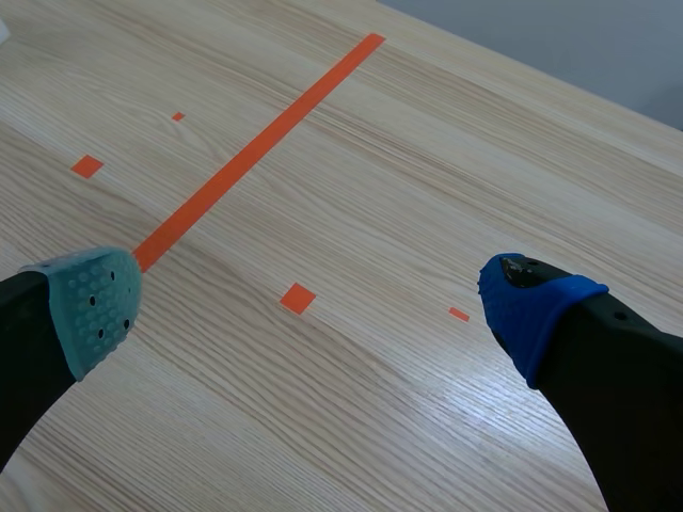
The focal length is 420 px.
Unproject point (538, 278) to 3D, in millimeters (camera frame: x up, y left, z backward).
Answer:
(-5, -41, -90)

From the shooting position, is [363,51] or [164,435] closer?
[164,435]

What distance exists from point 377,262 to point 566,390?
25.1cm

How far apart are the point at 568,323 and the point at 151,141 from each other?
38.4 centimetres

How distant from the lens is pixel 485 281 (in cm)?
10.8

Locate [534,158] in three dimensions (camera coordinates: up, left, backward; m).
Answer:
(0.094, -0.182, -0.407)

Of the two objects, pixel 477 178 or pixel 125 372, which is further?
pixel 477 178

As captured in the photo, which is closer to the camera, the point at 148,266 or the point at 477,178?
the point at 148,266

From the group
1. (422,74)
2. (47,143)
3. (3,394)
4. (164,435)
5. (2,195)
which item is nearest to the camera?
(3,394)

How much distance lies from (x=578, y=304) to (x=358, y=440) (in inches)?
8.72

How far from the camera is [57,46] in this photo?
1.392ft

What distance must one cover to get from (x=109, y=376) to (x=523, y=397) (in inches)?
11.11

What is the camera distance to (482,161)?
1.309 feet

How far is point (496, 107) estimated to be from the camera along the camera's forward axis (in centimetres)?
43.9

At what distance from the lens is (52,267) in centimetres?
8.3

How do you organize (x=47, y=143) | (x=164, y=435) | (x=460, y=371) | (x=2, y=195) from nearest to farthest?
(x=164, y=435)
(x=460, y=371)
(x=2, y=195)
(x=47, y=143)

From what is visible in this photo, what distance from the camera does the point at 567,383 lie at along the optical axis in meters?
0.08

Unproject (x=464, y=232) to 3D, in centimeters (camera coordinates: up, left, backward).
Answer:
(1.9, -9.9, -35.7)

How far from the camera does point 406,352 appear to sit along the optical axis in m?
0.30

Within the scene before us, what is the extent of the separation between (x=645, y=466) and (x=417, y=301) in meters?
0.25

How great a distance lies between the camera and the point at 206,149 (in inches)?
14.75

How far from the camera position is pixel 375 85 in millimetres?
438

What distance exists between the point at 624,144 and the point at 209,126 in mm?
418
